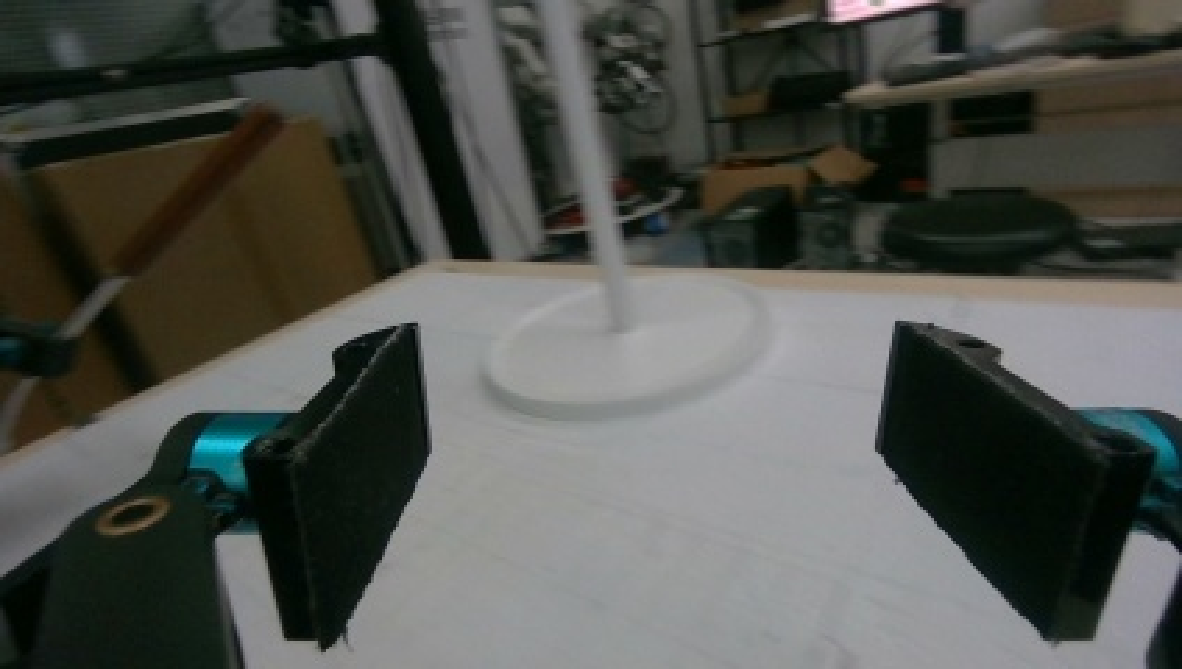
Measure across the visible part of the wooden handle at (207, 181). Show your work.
Real span ≈ 12.4 cm
Edges: (121, 274), (271, 113)
Span in pixels = √((271 − 121)² + (274 − 113)²) = 220 px
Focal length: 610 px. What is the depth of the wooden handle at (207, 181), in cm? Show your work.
Depth = focal length × real span ÷ span in pixels = 610 × 12.4 ÷ 220 = 34.4 cm
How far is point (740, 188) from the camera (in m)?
2.69
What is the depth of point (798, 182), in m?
2.54
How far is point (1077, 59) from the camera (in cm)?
124.6
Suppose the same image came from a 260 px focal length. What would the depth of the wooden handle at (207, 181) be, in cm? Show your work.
Depth = focal length × real span ÷ span in pixels = 260 × 12.4 ÷ 220 = 14.7 cm
